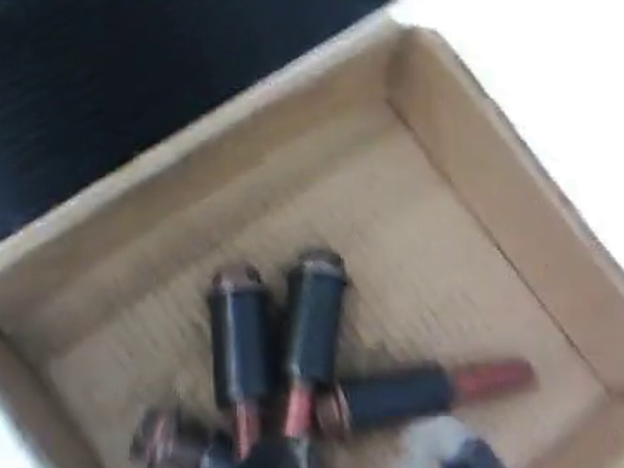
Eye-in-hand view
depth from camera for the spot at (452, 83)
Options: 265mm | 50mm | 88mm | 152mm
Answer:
265mm
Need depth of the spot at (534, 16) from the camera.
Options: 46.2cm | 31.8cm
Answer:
31.8cm
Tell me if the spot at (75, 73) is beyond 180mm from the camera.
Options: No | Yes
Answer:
Yes
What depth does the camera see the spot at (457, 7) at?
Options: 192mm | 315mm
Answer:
315mm
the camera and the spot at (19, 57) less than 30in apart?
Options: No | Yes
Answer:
Yes
